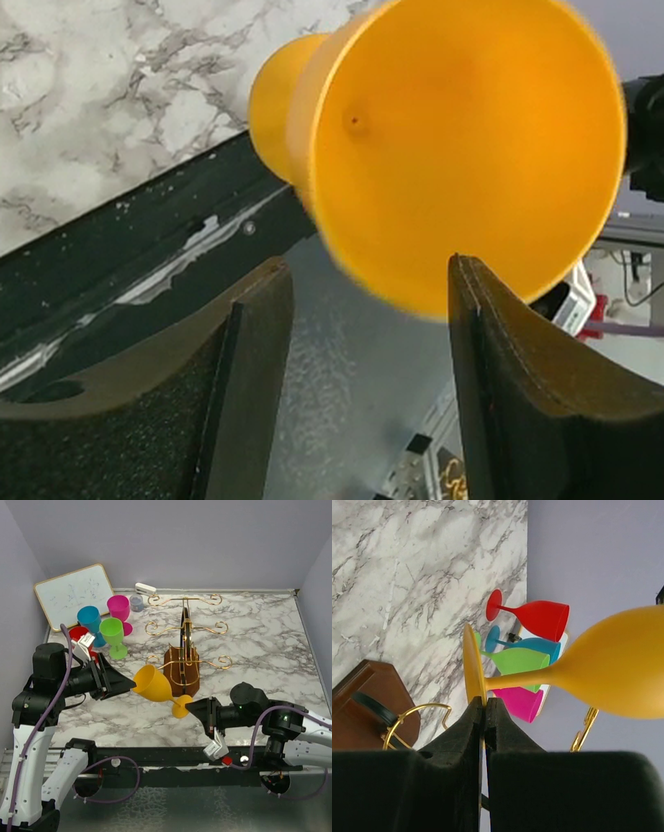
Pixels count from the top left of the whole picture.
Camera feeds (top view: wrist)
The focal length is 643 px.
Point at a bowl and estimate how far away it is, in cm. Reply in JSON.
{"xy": [443, 130], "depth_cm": 22.2}
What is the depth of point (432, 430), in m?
0.913
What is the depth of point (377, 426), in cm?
78.9
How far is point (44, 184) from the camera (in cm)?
39.5
